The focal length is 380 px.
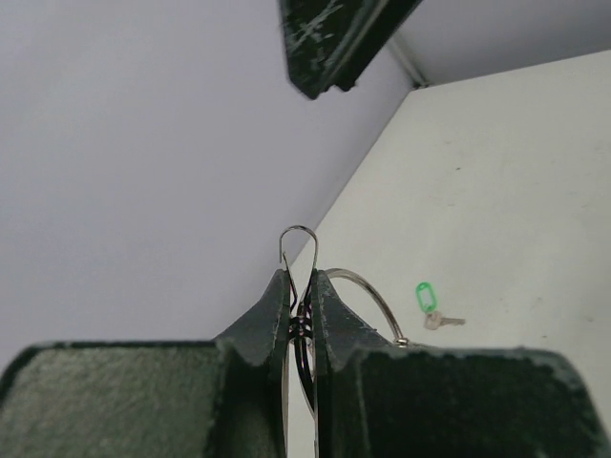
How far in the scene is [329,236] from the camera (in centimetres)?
74.8

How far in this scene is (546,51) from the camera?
2.150 ft

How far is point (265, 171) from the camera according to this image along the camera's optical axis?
0.753 meters

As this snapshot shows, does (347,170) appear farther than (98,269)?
Yes

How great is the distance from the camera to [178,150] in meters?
0.664

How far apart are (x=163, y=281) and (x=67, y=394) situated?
2.306ft

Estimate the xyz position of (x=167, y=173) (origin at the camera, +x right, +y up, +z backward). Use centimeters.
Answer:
(-24.5, 10.6, -66.2)

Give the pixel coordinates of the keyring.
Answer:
(382,303)

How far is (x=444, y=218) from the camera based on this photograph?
56.4 cm

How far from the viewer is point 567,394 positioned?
3.2 cm

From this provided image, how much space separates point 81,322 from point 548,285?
2.267ft

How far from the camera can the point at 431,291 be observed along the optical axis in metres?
0.504

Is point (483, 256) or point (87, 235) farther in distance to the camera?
point (87, 235)

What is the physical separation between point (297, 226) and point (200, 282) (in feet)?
0.749

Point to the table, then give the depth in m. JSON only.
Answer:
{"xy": [516, 191], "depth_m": 0.503}

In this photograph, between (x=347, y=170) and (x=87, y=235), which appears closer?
(x=87, y=235)

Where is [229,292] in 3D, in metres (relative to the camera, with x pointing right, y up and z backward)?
(-0.154, -0.120, -0.755)

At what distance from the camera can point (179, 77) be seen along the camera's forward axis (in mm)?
647

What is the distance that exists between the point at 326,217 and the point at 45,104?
525mm
